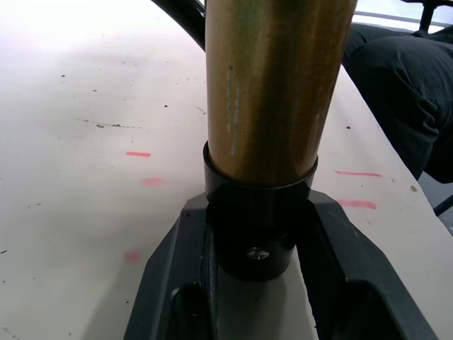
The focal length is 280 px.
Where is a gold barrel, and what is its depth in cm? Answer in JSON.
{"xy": [267, 131], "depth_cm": 5.8}
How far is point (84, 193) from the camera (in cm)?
11.1
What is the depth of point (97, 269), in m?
0.089
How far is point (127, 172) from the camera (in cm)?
12.0
